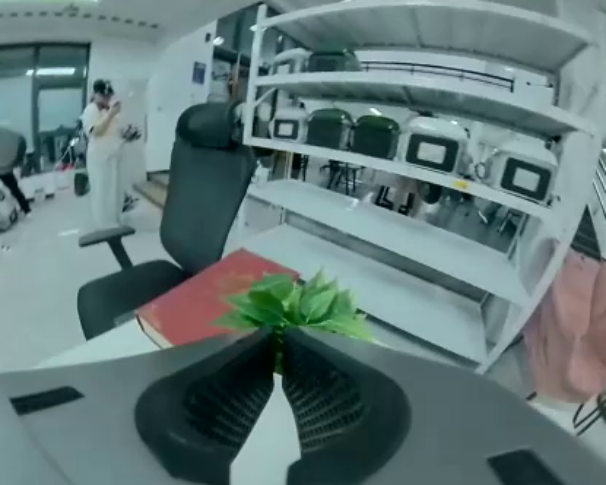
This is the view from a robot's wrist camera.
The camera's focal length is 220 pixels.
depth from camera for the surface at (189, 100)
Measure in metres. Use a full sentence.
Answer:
The surface at (189, 100) appears at a camera distance of 3.476 m.
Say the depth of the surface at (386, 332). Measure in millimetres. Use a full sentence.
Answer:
The camera sees the surface at (386, 332) at a depth of 1324 mm.
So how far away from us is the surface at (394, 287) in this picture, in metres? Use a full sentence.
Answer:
The estimated depth of the surface at (394, 287) from the camera is 1.625 m.
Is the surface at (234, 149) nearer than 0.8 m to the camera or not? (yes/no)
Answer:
yes
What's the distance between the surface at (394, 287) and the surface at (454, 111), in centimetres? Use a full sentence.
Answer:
The surface at (454, 111) lies at a distance from the surface at (394, 287) of about 127.3 cm.
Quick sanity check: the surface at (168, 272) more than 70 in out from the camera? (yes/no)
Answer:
no
